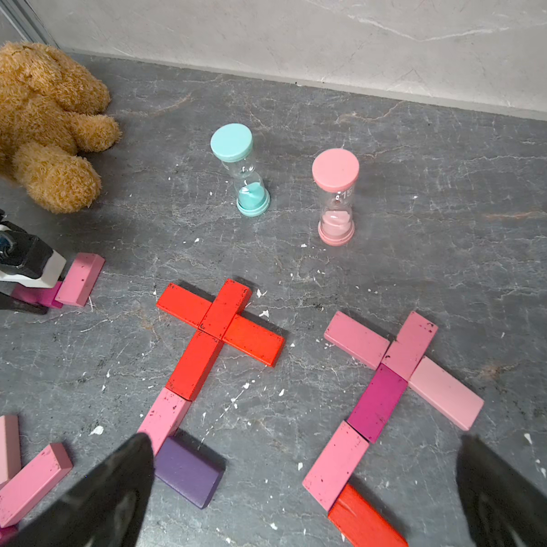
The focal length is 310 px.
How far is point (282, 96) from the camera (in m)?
0.485
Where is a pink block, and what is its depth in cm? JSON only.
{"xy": [40, 475], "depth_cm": 28.4}
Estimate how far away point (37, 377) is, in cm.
33.6
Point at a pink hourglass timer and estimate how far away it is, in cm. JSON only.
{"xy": [335, 164], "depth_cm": 28.7}
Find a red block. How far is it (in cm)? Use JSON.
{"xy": [189, 374], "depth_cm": 30.4}
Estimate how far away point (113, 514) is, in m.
0.076
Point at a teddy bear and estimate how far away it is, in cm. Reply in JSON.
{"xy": [31, 120], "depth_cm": 41.9}
